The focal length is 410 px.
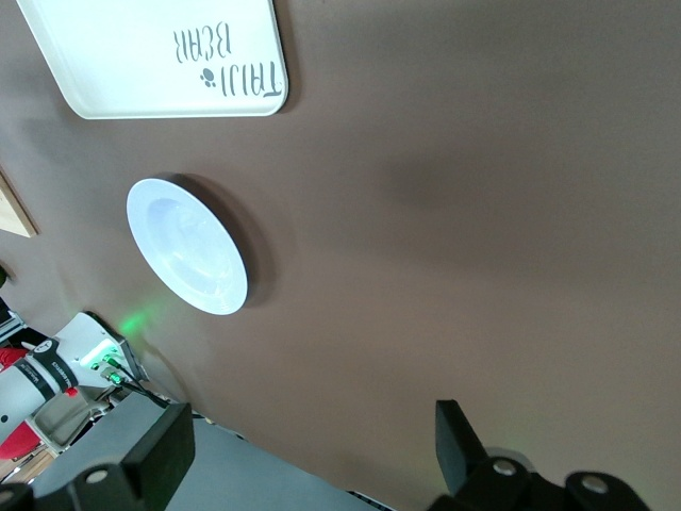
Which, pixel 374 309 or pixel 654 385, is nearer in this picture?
pixel 654 385

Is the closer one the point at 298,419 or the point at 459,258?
the point at 459,258

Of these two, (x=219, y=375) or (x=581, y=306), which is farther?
(x=219, y=375)

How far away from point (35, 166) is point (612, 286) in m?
0.898

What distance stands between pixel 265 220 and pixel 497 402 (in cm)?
34.8

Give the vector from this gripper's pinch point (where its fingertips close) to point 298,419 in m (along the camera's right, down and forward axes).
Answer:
(-0.071, 0.238, 0.586)

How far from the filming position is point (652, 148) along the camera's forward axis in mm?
274

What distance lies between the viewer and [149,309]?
820 millimetres

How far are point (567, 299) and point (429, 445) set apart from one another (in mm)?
330

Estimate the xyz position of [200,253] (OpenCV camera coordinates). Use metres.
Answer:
(-0.209, -0.005, 0.604)

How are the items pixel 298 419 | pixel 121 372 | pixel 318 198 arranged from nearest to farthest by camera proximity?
1. pixel 318 198
2. pixel 298 419
3. pixel 121 372

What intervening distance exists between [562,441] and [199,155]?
535mm

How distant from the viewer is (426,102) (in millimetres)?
333

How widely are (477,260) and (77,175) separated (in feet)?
2.153

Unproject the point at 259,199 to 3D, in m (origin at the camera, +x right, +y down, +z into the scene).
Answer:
(-0.100, -0.069, 0.491)

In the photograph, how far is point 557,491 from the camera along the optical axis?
102mm

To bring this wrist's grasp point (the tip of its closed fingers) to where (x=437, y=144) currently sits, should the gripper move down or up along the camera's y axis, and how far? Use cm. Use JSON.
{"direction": "up", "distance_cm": 15.5}

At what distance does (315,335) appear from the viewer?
0.582m

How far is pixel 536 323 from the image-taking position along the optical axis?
390 millimetres

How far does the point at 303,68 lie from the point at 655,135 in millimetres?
278

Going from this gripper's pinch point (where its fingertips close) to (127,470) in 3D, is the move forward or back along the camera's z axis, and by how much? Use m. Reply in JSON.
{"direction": "back", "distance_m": 0.052}

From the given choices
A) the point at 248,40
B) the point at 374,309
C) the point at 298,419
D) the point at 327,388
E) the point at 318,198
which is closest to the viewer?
the point at 248,40

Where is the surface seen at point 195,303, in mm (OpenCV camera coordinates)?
(-228, 72, 634)

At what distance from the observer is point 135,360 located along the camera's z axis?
40.66 inches

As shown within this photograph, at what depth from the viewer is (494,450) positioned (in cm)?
51.9

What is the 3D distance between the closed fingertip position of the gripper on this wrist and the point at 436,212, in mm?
259

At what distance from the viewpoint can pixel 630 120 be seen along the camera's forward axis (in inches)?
10.71
